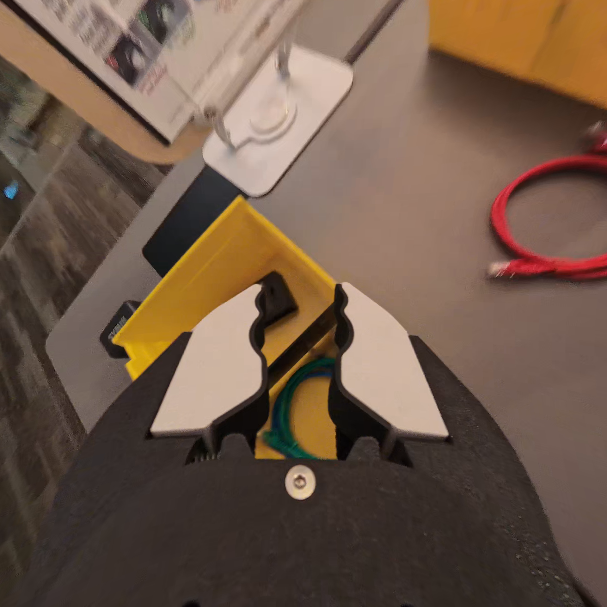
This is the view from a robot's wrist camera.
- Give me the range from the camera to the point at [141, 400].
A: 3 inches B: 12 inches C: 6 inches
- A
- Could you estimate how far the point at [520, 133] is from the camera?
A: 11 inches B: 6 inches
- A
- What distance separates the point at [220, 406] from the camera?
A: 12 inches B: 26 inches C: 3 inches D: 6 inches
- C
